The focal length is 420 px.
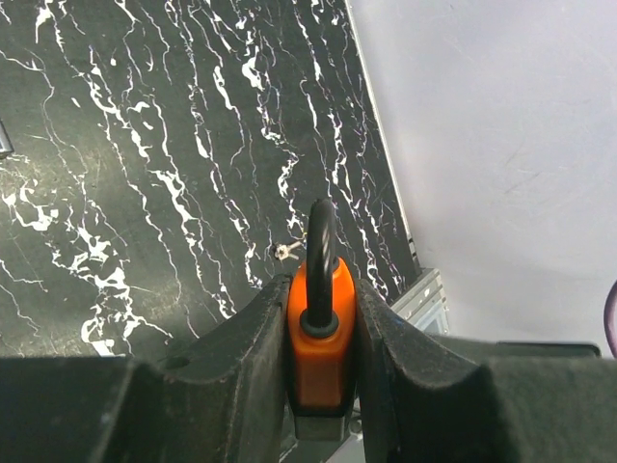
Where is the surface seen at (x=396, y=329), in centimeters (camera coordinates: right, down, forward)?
(2.0, 2.2, 9.3)

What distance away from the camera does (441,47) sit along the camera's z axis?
2.157ft

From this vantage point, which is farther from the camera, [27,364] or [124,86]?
[124,86]

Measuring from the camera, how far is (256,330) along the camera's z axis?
0.307ft

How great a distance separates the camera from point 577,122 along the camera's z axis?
22.35 inches

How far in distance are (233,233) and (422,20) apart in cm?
46.2

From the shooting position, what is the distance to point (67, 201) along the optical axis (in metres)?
0.395

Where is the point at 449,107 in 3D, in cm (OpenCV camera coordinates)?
(23.6, -20.6, 68.4)

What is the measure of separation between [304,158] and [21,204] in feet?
1.133

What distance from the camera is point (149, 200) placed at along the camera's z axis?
448mm

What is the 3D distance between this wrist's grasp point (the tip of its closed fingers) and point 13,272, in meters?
0.336

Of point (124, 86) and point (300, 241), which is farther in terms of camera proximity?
point (300, 241)

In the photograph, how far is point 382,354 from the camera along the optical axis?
8.0cm

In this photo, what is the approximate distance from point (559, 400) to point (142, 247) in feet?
1.483

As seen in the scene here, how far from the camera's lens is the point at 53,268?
0.385 meters

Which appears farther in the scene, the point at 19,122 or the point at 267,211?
the point at 267,211

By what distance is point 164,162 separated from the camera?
46.1cm

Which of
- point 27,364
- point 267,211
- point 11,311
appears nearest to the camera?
point 27,364

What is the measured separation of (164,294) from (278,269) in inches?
6.29

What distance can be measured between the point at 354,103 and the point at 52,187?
1.514 feet

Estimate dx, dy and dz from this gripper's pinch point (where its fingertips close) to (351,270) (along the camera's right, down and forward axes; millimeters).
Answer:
(65, 43, 513)

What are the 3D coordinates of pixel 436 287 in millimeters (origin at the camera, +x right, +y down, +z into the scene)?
(258, 114, 829)

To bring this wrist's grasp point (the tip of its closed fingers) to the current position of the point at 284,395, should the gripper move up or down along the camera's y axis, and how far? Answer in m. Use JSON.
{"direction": "down", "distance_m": 0.030}

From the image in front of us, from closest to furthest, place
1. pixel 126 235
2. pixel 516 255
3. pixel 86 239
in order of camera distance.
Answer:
pixel 86 239, pixel 126 235, pixel 516 255

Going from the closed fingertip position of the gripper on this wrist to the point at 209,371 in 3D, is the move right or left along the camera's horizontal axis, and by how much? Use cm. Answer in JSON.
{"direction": "left", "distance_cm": 2.0}

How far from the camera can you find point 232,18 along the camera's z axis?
1.740 ft

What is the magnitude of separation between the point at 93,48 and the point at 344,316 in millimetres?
424
